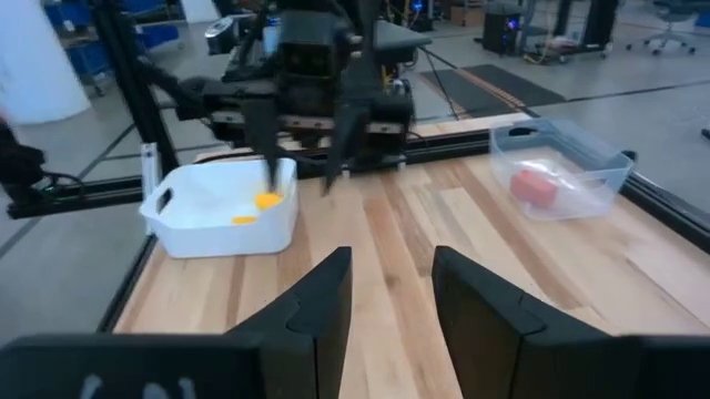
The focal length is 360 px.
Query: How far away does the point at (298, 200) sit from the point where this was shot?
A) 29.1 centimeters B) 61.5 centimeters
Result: B)
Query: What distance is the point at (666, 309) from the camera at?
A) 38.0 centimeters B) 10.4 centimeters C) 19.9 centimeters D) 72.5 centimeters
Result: A)
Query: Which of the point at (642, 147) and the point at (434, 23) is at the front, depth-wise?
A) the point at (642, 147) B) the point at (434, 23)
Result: A)
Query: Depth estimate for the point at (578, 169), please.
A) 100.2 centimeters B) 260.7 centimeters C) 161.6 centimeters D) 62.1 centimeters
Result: D)
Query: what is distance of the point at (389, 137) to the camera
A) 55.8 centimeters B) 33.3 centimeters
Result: B)
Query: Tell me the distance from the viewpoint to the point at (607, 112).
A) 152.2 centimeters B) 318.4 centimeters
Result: B)
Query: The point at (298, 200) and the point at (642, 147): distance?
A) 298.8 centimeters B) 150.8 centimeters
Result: A)
